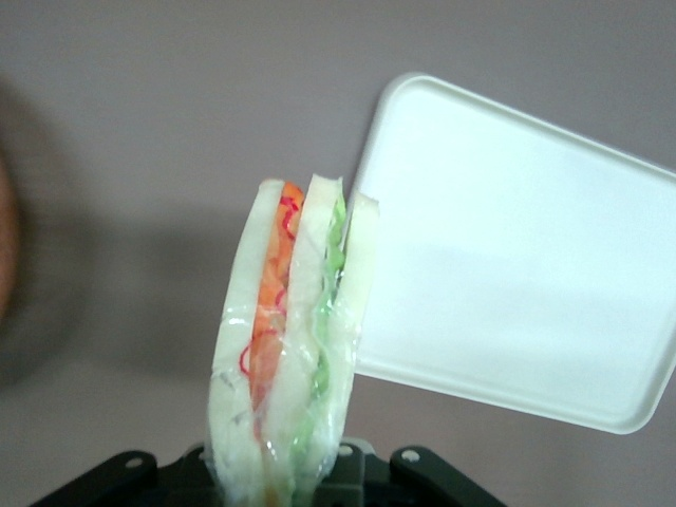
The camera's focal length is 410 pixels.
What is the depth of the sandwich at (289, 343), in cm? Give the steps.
True size ≈ 4.4 cm
Edges: (218, 330), (355, 356)
Apparent size = √((355 − 218)² + (356 − 330)²) = 139 px
Distance from the camera = focal length × true size / apparent size = 410 × 4.4 / 139 = 13.0 cm
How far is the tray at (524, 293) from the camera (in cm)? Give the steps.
True size ≈ 27.1 cm
Edges: (484, 401), (549, 125)
Apparent size = √((549 − 484)² + (401 − 125)²) = 284 px
Distance from the camera = focal length × true size / apparent size = 410 × 27.1 / 284 = 39.1 cm
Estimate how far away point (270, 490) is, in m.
0.108
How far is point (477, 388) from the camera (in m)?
0.403
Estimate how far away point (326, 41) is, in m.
0.333
